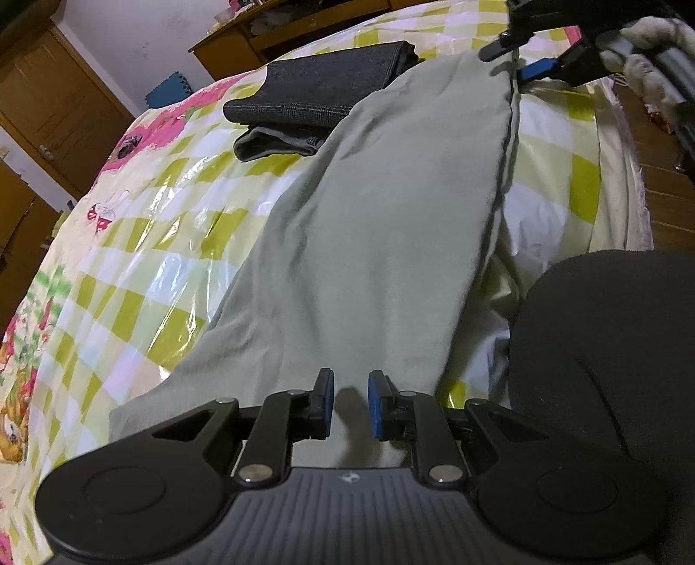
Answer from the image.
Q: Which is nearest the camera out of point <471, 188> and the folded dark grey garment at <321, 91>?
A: Point <471, 188>.
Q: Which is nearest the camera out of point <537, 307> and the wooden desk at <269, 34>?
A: Point <537, 307>.
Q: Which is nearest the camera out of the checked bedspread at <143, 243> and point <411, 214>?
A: Point <411, 214>.
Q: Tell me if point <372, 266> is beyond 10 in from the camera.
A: No.
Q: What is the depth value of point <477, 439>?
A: ~0.078 m.
